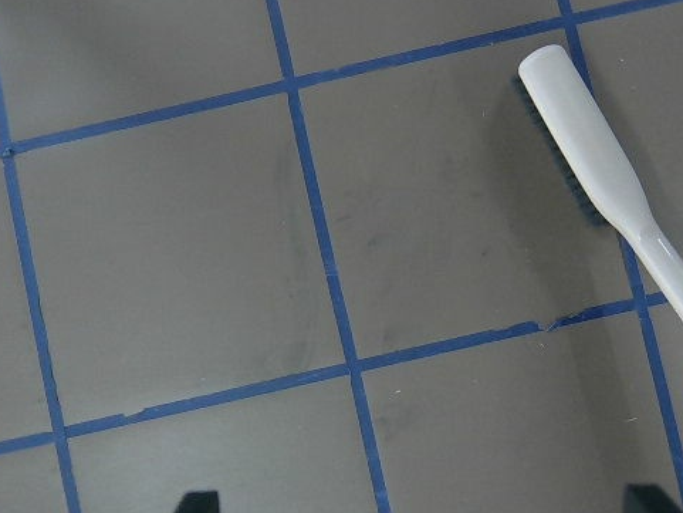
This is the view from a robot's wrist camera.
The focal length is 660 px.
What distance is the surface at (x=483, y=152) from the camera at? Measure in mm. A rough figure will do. ~530 millimeters
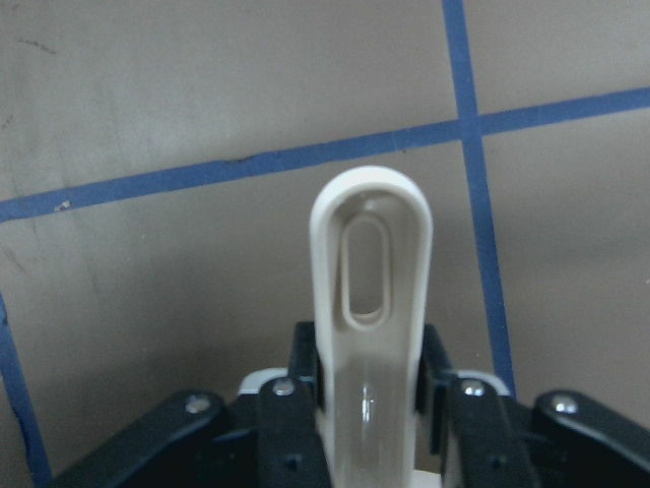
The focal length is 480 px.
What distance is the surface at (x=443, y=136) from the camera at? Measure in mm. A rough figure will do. ~222 millimeters
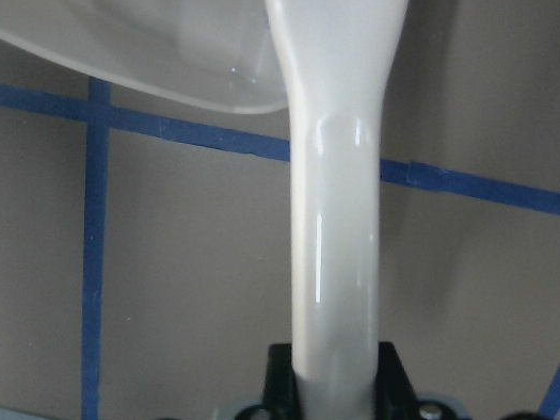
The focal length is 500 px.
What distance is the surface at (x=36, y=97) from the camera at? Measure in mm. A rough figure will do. ~216 millimeters
